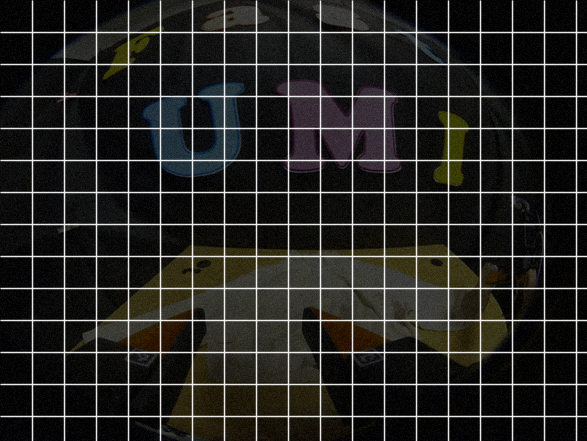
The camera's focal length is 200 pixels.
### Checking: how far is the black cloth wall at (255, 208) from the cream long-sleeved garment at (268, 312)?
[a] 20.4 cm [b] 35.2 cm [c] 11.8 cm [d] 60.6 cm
[b]

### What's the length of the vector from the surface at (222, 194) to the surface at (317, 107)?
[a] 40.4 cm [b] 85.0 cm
[a]

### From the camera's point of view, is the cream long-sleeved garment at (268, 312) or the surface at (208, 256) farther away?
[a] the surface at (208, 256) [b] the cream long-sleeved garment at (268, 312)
[a]

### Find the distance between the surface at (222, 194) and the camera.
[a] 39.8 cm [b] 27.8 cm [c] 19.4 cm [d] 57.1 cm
[d]

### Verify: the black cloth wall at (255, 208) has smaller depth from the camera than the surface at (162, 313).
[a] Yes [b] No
[b]

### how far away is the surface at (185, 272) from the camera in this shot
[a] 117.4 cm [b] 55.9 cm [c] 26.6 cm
[b]

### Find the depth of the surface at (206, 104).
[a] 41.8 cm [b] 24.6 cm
[a]

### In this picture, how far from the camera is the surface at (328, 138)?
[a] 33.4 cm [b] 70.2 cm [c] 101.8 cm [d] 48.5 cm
[d]

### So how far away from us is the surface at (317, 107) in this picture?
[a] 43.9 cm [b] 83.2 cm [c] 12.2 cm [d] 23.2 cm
[a]

